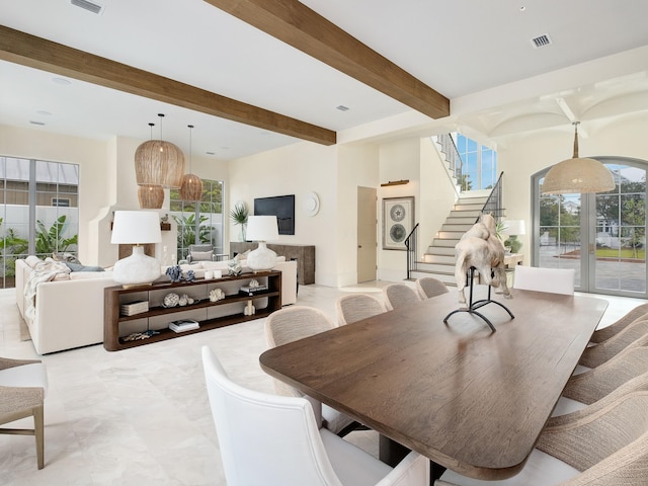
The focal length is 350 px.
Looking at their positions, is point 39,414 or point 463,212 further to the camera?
point 463,212

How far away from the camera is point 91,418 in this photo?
7.32 feet

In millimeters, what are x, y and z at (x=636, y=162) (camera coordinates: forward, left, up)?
(6312, -5585, 1439)

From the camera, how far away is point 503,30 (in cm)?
345

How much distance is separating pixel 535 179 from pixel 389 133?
3.60 metres

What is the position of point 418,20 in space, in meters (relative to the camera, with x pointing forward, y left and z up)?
(3.29, -0.88, 2.07)

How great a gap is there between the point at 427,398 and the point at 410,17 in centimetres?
338

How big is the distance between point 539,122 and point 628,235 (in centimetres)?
262

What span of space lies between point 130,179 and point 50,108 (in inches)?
77.7

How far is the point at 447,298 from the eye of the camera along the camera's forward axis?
2.61 metres

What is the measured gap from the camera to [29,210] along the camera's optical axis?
707cm

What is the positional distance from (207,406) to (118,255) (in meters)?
6.19

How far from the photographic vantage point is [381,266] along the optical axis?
8.30m

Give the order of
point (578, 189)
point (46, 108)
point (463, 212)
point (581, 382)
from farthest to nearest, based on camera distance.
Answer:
1. point (463, 212)
2. point (46, 108)
3. point (578, 189)
4. point (581, 382)

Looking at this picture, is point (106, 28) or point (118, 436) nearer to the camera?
point (118, 436)

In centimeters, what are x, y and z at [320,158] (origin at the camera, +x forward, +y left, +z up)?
(754, 8, 180)

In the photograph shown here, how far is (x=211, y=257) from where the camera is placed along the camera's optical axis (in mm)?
7762

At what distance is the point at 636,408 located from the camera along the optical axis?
3.19 feet

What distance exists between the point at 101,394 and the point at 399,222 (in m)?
6.55

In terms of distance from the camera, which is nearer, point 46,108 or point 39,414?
point 39,414

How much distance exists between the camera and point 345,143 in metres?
7.09

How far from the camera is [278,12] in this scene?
2.82 meters

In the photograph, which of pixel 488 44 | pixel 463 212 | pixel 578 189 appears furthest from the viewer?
pixel 463 212
